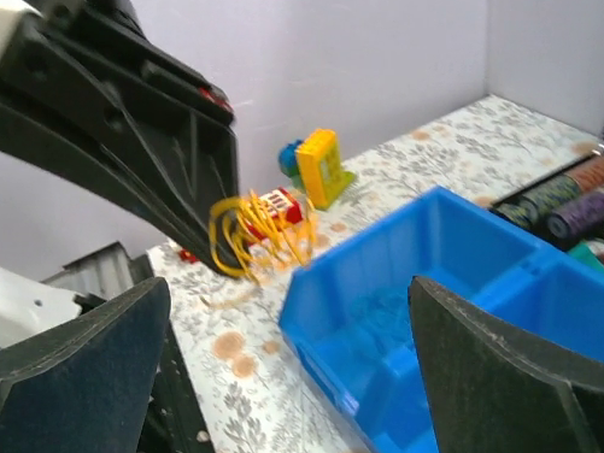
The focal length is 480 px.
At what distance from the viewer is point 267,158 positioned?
0.837 m

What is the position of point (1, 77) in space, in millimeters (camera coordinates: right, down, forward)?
(-115, -57, 177)

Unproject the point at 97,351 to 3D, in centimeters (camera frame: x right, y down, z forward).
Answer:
(-4.2, 2.5, 9.5)

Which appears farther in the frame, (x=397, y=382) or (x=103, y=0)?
(x=397, y=382)

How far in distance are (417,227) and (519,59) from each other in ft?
1.542

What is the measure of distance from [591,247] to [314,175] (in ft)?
1.200

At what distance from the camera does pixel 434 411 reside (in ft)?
0.407

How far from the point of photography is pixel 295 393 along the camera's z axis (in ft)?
1.662

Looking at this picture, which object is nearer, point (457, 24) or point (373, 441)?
point (373, 441)

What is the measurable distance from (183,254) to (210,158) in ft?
1.630

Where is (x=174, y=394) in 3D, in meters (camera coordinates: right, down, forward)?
(-0.148, 0.195, 0.543)

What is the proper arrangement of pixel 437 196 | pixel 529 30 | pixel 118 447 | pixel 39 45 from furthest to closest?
pixel 529 30
pixel 437 196
pixel 39 45
pixel 118 447

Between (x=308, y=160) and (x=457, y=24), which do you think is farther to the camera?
(x=457, y=24)

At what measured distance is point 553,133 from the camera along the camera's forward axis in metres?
0.777

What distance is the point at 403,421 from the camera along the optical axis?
0.410 m

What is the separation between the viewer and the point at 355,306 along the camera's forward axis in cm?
55.1

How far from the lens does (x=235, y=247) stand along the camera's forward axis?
196 mm

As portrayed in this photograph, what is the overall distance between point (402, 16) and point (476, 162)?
0.893 ft

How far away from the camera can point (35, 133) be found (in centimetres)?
18.8

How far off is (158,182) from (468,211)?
1.290 feet

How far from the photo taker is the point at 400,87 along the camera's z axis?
86.3 centimetres

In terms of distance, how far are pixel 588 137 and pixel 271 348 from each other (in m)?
0.596

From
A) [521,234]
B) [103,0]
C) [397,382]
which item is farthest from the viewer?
[521,234]
